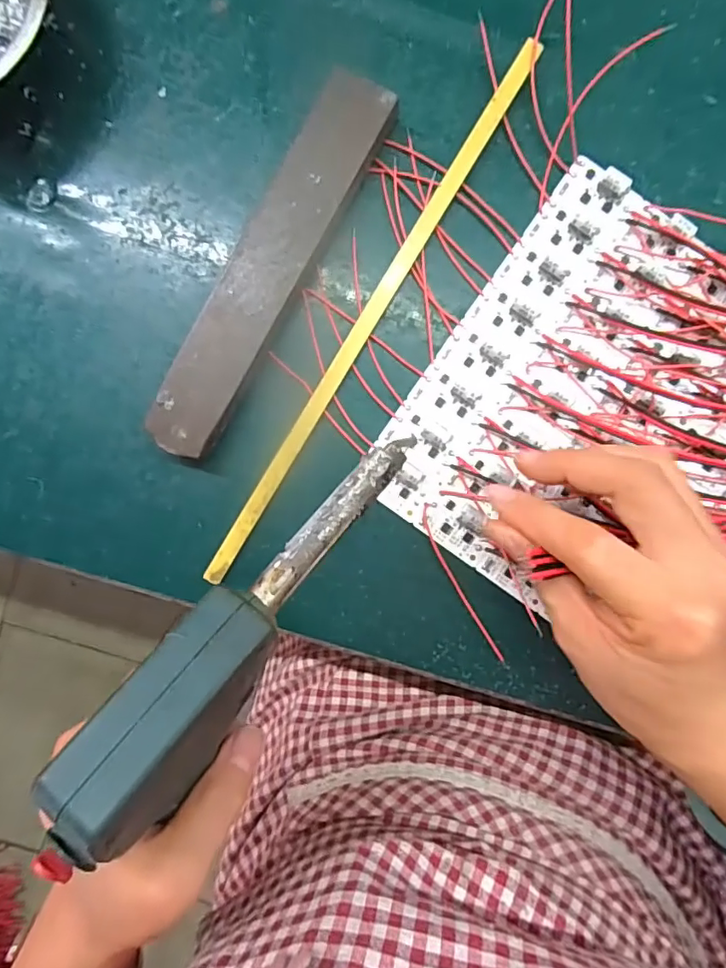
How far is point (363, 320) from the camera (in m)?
0.274
